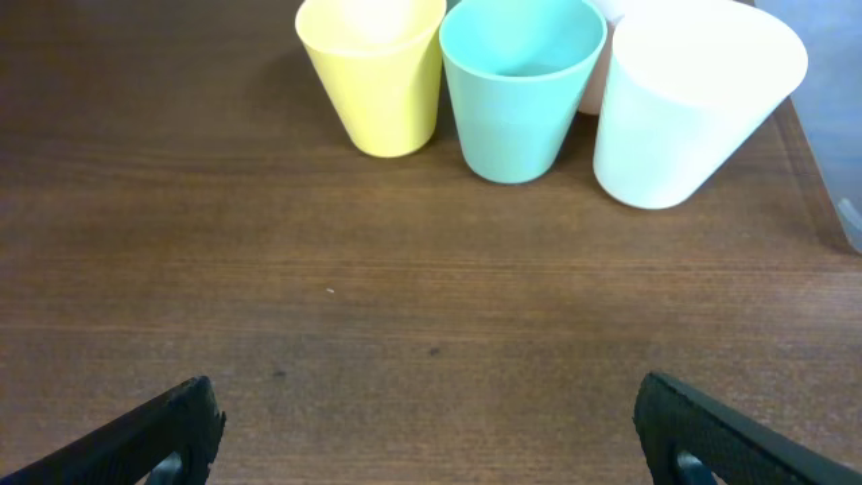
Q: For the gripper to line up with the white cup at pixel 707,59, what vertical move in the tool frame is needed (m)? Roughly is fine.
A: 0.06 m up
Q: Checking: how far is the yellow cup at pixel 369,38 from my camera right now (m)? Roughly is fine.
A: 0.26 m
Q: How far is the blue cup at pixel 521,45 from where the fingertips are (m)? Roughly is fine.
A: 0.22 m
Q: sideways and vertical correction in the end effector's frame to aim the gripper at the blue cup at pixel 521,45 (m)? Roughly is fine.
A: 0.05 m to the right / 0.06 m up
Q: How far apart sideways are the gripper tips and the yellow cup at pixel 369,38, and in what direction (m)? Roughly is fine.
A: 0.04 m to the left
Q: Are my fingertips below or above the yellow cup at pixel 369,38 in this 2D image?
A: below
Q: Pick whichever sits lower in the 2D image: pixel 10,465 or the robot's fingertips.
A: pixel 10,465
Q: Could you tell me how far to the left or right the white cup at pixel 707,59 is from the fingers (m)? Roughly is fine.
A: 0.12 m to the right
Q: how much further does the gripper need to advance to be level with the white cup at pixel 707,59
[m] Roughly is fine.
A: 0.14 m
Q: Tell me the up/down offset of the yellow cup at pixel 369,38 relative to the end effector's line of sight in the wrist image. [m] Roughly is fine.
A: 0.07 m up
